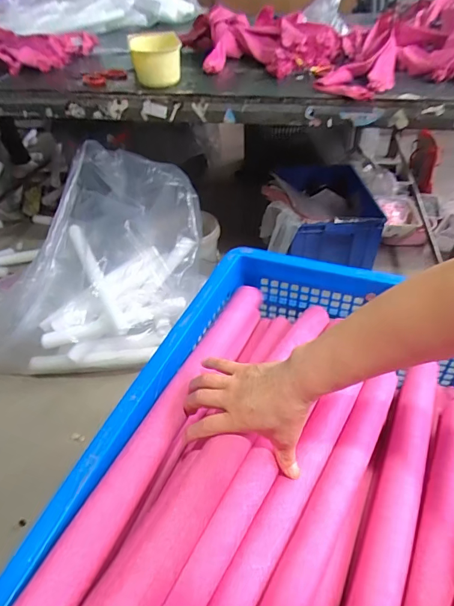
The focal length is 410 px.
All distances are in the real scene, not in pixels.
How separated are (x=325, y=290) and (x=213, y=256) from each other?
0.841m

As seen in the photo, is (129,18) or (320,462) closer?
(320,462)

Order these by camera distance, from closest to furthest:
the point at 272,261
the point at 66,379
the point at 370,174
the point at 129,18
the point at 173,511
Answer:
the point at 173,511
the point at 272,261
the point at 66,379
the point at 129,18
the point at 370,174

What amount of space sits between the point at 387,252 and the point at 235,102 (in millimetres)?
923

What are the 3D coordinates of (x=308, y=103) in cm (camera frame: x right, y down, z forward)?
(20.6, -50.4, 102.7)

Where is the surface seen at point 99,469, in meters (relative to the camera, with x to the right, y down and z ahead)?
(-0.127, 0.166, 0.404)

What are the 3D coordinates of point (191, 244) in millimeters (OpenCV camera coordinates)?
(-103, -171, 1201)

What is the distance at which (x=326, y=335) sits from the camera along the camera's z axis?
0.388m

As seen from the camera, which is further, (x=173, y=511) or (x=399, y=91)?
(x=399, y=91)

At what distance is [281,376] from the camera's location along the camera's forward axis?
1.378 ft

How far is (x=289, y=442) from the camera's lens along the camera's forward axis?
1.409 ft

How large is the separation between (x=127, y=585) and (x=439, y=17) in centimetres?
154.3

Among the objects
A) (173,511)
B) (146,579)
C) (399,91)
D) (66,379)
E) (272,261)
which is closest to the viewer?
(146,579)

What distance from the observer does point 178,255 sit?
3.884ft

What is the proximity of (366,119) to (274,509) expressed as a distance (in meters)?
0.954

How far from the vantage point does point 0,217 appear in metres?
1.800

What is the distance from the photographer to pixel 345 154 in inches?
79.24

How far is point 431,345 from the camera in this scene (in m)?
0.325

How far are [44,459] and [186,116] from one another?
96.9 centimetres

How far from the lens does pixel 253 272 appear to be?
0.673 meters

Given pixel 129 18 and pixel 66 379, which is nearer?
pixel 66 379

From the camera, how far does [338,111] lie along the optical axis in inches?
39.52

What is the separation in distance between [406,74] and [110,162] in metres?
0.896
